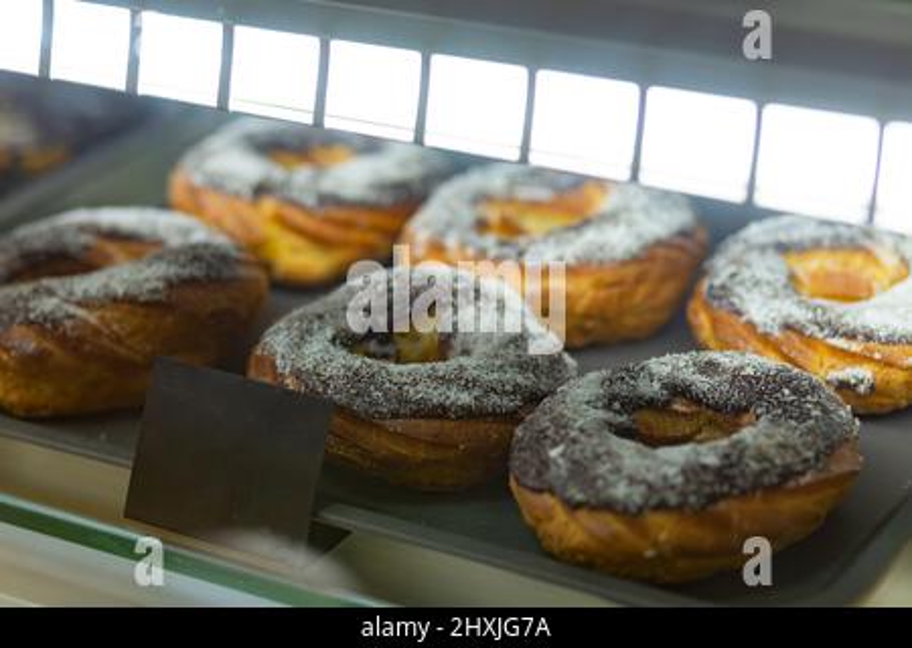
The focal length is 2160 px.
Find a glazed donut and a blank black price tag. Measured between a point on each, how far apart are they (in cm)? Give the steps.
Glazed donut: pixel (681, 462), depth ≈ 59.5 cm
Blank black price tag: pixel (228, 458), depth ≈ 62.0 cm
Offset in the image plane ≈ 12.7 cm
Depth offset = 62.0 − 59.5 = 2.5 cm
Straight-line distance = √(offset in the image plane² + depth offset²) = √(12.7² + 2.5²) = 12.9 cm
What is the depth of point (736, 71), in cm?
55.4
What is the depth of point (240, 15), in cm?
61.1
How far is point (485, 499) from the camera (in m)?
0.660
